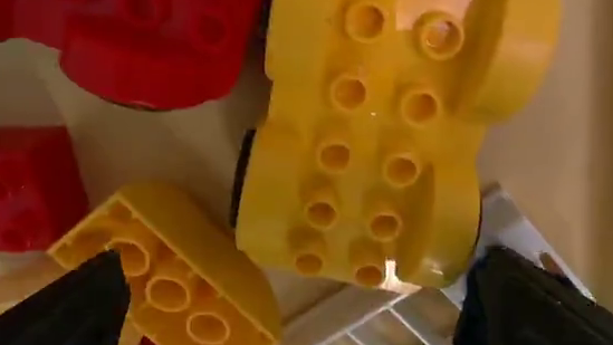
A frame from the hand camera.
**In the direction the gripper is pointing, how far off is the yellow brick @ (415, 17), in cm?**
2.0 centimeters forward.

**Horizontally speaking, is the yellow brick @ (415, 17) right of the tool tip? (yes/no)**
Yes

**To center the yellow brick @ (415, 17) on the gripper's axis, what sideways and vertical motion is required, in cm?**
2.3 centimeters right, 5.1 centimeters up.

